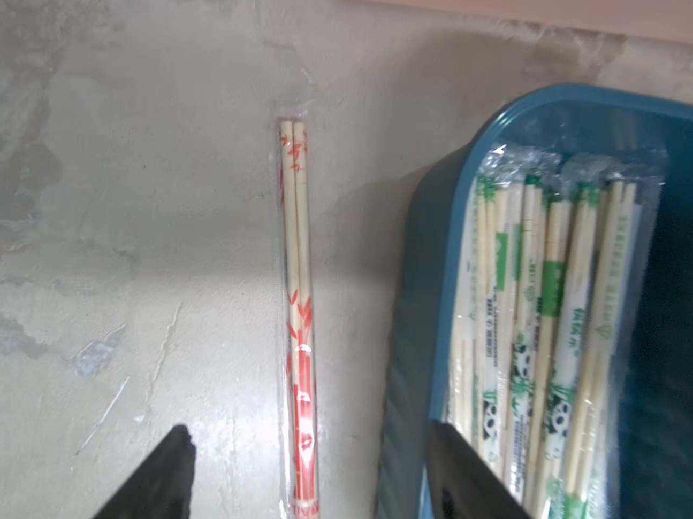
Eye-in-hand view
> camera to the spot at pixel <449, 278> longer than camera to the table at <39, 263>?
No
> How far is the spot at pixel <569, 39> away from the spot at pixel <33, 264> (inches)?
12 in
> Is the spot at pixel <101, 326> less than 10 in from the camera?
Yes
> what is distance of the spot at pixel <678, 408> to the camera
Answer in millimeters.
205 mm
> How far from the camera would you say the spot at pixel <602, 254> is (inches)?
8 in
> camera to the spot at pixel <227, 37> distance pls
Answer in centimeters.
16 cm
